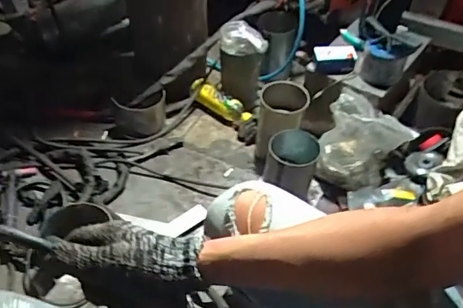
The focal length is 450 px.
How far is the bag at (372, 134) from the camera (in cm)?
105.7
